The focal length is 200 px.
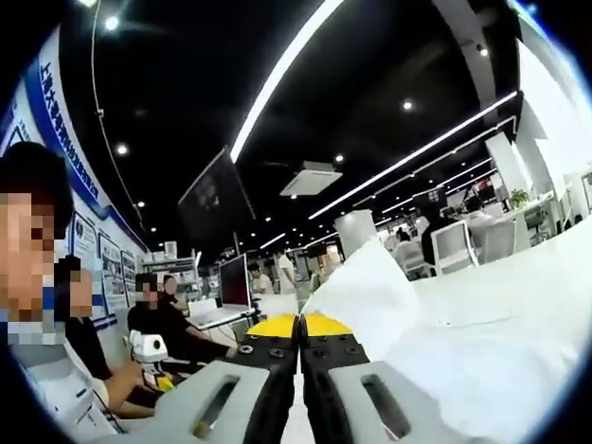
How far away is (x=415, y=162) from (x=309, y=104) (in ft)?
12.245

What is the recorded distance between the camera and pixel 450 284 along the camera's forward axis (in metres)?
0.647

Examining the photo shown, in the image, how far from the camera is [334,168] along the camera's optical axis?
12.315 ft

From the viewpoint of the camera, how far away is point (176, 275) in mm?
4161

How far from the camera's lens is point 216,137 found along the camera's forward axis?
7.889 ft

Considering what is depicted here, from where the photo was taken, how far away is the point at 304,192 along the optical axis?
3998 mm

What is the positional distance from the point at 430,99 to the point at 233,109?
10.133 ft

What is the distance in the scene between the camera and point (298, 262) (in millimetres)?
5515

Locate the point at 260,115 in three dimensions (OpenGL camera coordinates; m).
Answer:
(-0.371, 1.097, -1.812)

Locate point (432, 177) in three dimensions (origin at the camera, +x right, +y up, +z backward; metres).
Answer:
(4.545, 1.512, -5.417)

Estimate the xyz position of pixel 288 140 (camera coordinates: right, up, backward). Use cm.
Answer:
(-11.9, 125.8, -289.9)

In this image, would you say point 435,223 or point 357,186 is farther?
point 357,186

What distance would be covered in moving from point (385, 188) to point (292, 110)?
164.79 inches

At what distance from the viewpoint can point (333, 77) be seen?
1.897m

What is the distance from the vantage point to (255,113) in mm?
1780

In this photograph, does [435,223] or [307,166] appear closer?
[435,223]

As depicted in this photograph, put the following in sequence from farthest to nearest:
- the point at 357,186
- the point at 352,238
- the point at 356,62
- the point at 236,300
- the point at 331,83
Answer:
the point at 352,238, the point at 357,186, the point at 331,83, the point at 356,62, the point at 236,300

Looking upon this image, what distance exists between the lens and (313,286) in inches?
102.41

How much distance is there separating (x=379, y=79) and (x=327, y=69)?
77.3 centimetres

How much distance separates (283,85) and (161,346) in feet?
8.093

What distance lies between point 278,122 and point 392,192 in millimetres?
4816

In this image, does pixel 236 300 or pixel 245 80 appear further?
pixel 245 80

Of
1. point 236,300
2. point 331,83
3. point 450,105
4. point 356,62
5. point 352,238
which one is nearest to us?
point 236,300
